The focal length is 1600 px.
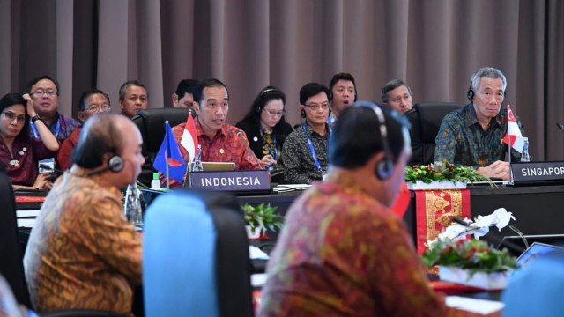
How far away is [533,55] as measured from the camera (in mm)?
14715

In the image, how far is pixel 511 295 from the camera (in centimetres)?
286

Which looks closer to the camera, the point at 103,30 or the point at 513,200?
the point at 513,200

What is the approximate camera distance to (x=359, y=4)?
1360cm

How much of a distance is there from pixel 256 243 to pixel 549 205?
2.90 m

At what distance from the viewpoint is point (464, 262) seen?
3998mm

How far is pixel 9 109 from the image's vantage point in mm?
9462

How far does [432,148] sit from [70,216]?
590cm

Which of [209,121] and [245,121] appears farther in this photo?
[245,121]

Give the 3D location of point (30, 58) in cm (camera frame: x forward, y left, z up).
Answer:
(1152, 182, 72)

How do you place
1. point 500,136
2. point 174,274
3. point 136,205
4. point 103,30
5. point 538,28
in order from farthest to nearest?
point 538,28 → point 103,30 → point 500,136 → point 136,205 → point 174,274

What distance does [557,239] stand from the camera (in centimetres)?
512

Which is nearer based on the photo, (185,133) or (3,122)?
(185,133)

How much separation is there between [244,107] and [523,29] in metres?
3.27

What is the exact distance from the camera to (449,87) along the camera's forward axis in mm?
14323

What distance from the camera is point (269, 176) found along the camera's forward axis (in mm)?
7350

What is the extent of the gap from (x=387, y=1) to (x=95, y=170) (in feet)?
31.5

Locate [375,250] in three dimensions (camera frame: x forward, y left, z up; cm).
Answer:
(258, -15, -15)

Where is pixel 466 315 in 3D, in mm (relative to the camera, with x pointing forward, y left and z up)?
(3104, -359, -306)

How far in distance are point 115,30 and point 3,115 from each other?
199 cm

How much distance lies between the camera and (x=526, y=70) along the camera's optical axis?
1477 cm

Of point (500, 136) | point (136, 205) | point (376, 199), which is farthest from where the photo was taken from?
point (500, 136)

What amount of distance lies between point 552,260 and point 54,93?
777 centimetres
